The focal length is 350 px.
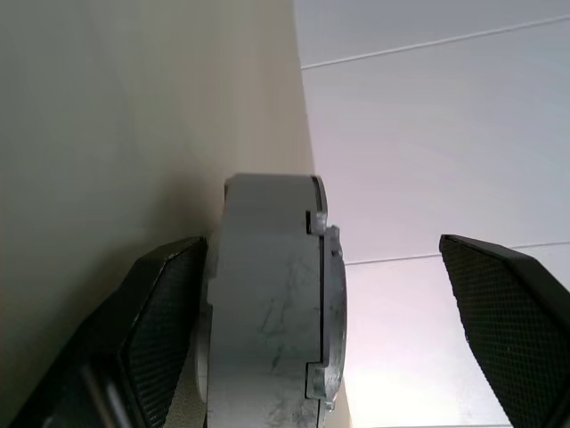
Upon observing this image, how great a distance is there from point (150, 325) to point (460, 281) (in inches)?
3.05

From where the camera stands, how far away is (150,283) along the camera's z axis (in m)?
0.07

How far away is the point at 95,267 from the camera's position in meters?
0.08

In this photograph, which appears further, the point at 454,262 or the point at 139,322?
the point at 454,262

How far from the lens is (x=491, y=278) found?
0.248 ft

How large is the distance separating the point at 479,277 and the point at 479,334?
0.01 meters

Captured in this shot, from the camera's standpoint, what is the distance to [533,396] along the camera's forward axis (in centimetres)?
6.6

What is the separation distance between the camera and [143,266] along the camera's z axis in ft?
0.25

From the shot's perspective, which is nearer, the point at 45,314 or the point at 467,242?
the point at 45,314

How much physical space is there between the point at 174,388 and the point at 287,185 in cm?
6.0

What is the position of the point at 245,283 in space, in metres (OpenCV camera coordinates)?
(-0.009, 0.015, 0.078)

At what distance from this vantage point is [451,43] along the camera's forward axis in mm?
588

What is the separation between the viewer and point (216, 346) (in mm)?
73

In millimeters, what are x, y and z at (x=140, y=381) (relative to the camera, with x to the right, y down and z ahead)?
(-26, 30, 62)

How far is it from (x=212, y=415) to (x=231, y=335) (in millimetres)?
18

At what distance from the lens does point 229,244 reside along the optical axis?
83 mm
